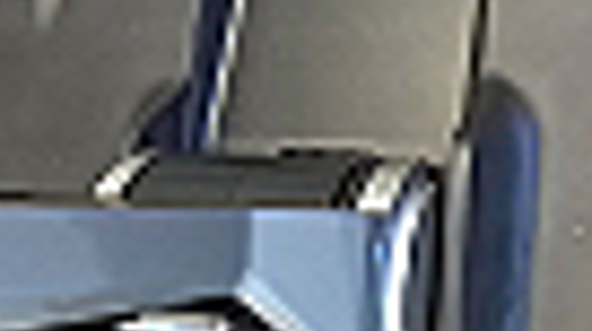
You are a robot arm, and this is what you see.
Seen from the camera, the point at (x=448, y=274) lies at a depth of 0.369 meters.
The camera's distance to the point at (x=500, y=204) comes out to 0.384 meters.
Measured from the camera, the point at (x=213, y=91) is 0.538 meters away.
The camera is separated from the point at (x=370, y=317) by 0.337 meters.
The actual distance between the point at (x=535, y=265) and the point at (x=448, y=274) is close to 0.048 meters.
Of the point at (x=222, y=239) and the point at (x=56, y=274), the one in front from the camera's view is the point at (x=56, y=274).
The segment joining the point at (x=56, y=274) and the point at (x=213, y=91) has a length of 0.342 meters.
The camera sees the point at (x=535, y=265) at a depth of 0.382 meters.
